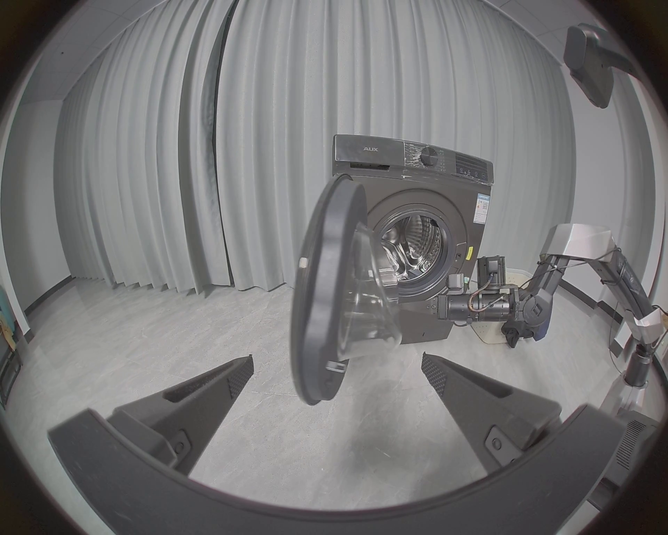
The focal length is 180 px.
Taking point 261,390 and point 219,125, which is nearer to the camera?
point 261,390

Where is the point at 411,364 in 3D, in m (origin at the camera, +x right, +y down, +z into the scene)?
(0.337, 0.420, 0.696)

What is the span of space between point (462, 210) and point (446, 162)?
0.579 ft

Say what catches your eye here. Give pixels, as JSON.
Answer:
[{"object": "open door", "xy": [328, 293]}]

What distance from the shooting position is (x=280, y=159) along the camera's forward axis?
923 millimetres

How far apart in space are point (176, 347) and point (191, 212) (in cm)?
79.9

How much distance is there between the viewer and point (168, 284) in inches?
42.28

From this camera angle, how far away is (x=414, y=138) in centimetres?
89.2

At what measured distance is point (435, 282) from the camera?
64.6 cm

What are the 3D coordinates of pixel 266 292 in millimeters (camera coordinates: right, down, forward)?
(-470, 174, 1231)

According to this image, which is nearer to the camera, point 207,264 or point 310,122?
point 310,122

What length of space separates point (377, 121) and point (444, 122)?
1.454 ft

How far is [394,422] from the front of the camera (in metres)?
0.473

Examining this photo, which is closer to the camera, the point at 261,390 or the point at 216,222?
the point at 261,390

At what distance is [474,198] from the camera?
20.37 inches

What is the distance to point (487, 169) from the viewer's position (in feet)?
1.548

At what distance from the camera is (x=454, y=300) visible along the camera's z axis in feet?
0.996

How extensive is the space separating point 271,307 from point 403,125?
4.519ft
